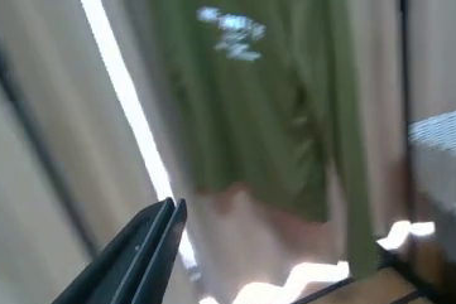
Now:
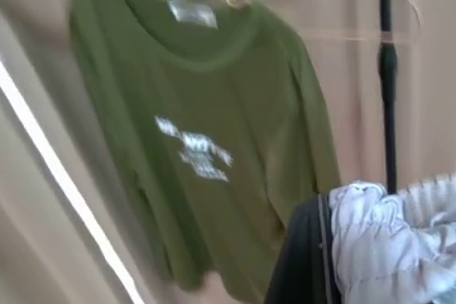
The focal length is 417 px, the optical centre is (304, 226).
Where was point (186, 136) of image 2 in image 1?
[225, 18]
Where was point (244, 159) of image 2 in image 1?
[273, 26]
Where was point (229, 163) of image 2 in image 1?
[260, 34]
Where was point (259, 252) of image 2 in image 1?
[284, 135]
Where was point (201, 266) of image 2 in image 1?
[232, 172]
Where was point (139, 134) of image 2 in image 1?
[184, 25]
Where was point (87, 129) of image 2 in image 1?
[139, 27]
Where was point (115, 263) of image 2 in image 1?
[153, 161]
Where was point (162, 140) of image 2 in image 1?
[203, 28]
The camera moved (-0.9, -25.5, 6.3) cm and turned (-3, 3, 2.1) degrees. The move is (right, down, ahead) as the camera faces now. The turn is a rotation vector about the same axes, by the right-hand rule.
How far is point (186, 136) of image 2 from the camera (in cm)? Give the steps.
Same point in image 1: (225, 18)
Lens distortion: small
Corrected for the turn = (225, 18) rotated by (3, -3, -2.1) degrees = (191, -9)
Shift in y = -9 - 136 = -145 px
Pixels from centre = -9 - 226 = -235 px
Depth = (focal length * move down - pixels from centre * move ahead) / shift = (417 * (-25.5) - (-235) * 6.3) / (-145) = (-10633.5 - (-1480.5)) / (-145) = -9153 / (-145) = 63.1 cm
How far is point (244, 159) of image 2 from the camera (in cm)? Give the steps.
Same point in image 1: (273, 26)
Lens distortion: small
Corrected for the turn = (273, 26) rotated by (3, -3, -2.1) degrees = (242, -1)
Shift in y = -1 - 159 = -160 px
Pixels from centre = -1 - 226 = -227 px
Depth = (focal length * move down - pixels from centre * move ahead) / shift = (417 * (-25.5) - (-227) * 6.3) / (-160) = (-10633.5 - (-1430.1)) / (-160) = -9203.4 / (-160) = 57.5 cm
